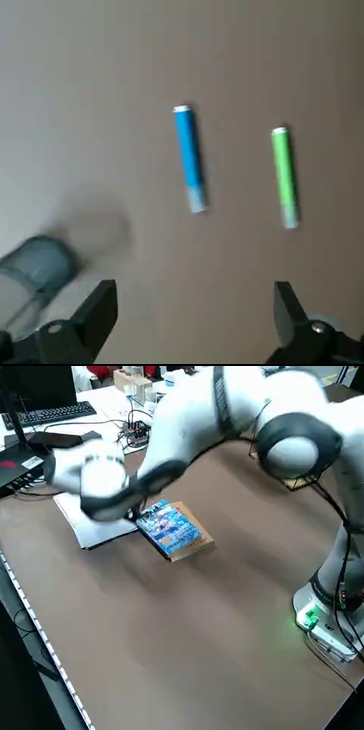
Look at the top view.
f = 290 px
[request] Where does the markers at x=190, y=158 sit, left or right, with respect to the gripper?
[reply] left
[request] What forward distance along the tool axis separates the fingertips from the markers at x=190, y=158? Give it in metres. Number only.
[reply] 0.222
